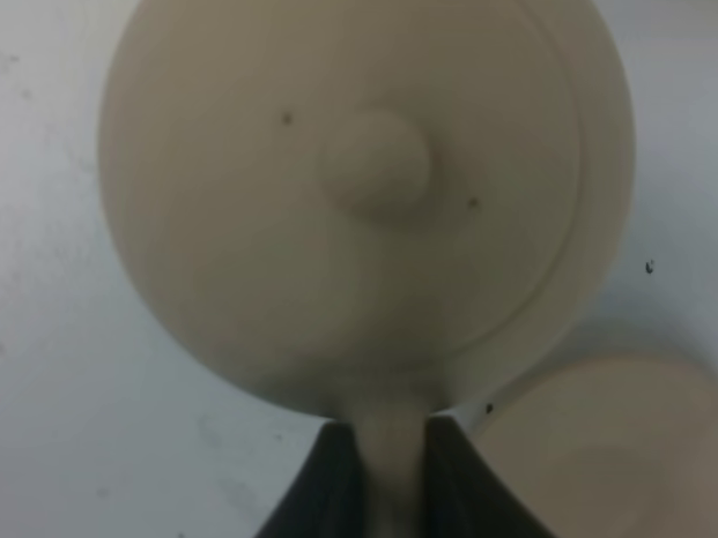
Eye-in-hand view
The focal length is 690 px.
Prompt: Which object lies further away from the lens, the surface at (713, 203) or the surface at (45, 49)?
Response: the surface at (713, 203)

Prompt: Camera-to-surface at (660, 373) range? Round it.
Response: roughly 22 centimeters

Prompt: The surface at (713, 268) — depth? Round it.
Response: roughly 23 centimeters

Prompt: Depth of the surface at (17, 178) from the viewer? Round it.
Response: roughly 19 centimeters

Prompt: What depth would a depth sensor at the camera report for the surface at (63, 82)? Round it.
Response: roughly 19 centimeters

Prompt: Let me check the distance from the surface at (713, 268) to the surface at (660, 373). Round it.
Response: roughly 4 centimeters

Prompt: Between the surface at (83, 16) and the surface at (713, 203), how far is it? Round it.
Response: roughly 20 centimeters

